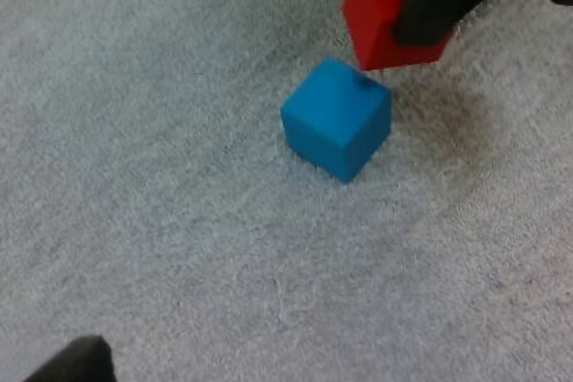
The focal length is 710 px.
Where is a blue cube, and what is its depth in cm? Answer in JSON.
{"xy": [336, 117], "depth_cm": 35.0}
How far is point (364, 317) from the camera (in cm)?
34.3
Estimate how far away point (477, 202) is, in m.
0.36
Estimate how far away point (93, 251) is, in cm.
37.9
